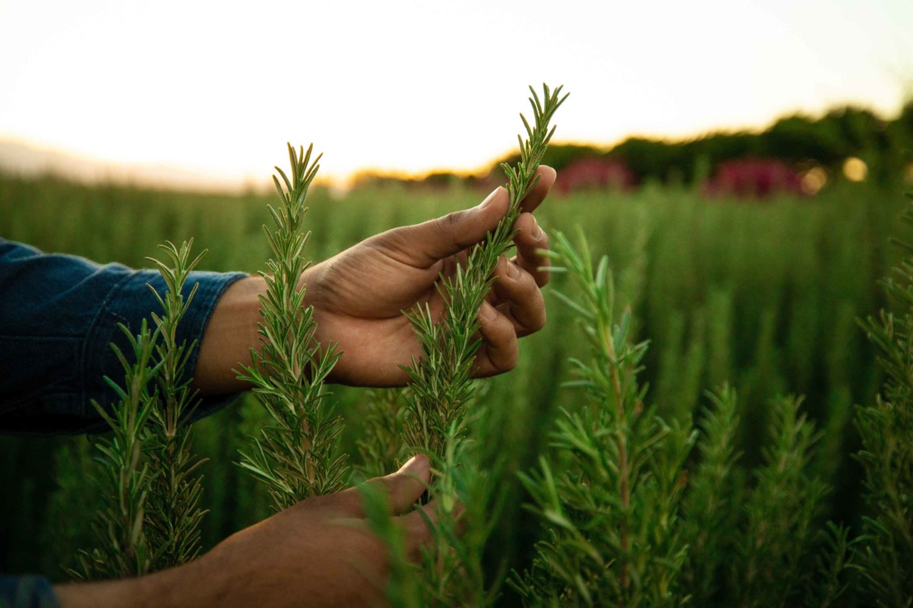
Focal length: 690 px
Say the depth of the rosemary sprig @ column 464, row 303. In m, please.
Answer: 0.341
